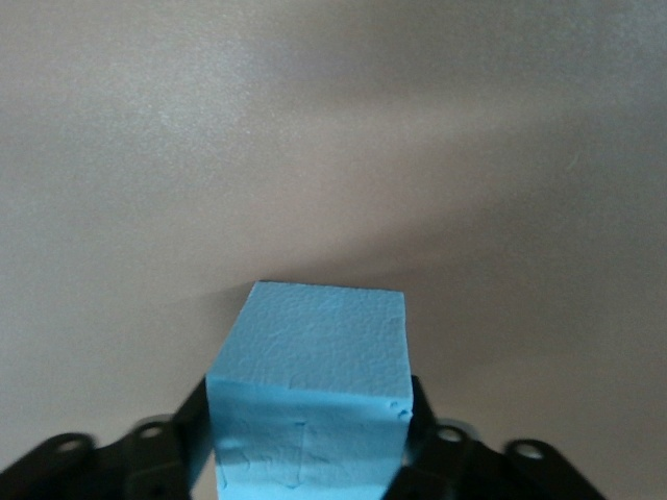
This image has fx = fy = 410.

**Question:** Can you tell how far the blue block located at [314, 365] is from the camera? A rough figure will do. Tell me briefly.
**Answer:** That's 5 in.

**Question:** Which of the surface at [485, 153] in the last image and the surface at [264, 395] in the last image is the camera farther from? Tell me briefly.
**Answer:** The surface at [485, 153] in the last image lies farther out.

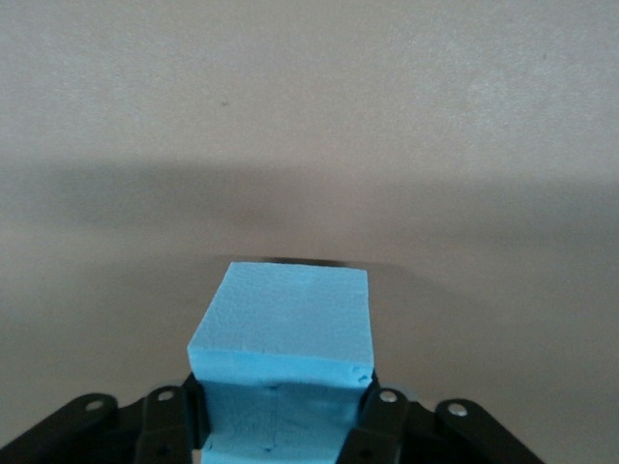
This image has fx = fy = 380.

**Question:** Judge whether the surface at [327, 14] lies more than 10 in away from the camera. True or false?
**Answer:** False

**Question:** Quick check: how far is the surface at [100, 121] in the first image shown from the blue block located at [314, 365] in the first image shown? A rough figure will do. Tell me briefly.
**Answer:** I'd say 4 in.

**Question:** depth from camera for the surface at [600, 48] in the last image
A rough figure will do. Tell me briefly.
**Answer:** 6 in or so.

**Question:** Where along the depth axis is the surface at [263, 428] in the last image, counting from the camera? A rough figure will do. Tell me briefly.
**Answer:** I'd say 5 in.

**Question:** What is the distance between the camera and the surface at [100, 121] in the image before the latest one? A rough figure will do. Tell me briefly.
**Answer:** Approximately 5 in.

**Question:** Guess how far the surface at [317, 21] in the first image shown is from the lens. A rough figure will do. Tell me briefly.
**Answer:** Around 5 in.

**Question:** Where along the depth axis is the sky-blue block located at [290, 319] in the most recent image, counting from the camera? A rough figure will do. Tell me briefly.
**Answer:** Somewhere near 5 in.

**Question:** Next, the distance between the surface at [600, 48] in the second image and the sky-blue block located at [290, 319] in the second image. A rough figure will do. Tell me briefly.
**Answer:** Just about 6 in.

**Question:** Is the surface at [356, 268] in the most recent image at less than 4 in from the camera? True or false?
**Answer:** False

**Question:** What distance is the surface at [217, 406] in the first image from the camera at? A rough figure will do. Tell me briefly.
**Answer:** That's 4 in.

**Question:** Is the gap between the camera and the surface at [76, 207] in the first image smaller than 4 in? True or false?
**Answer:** False

